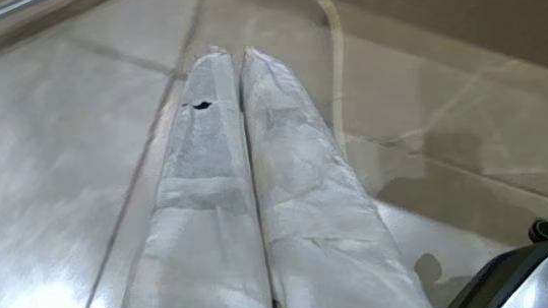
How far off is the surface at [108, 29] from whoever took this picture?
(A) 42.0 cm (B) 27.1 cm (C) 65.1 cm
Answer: C
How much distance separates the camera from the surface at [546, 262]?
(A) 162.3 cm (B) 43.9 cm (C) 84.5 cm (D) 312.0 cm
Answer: B
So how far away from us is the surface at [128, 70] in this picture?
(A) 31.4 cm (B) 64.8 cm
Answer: B
